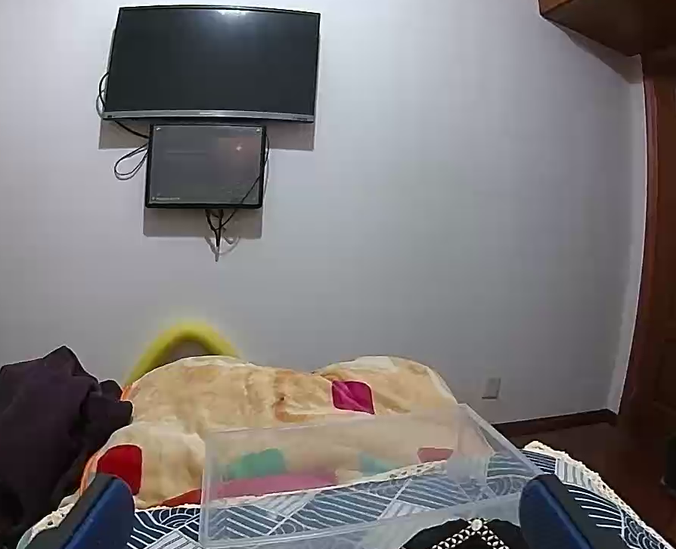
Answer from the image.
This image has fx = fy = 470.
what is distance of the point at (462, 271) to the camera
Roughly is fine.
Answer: 1.8 metres
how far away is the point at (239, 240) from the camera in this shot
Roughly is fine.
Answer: 1.6 metres
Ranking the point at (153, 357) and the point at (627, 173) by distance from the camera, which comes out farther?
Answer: The point at (627, 173)
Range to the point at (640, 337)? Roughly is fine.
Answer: 2.0 metres
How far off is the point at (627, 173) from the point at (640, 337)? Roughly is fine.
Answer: 0.8 metres
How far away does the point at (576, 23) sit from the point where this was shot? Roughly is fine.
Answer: 1.8 metres
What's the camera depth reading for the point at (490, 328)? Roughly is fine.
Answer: 1.9 metres
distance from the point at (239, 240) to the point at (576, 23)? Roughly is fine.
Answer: 1.9 metres
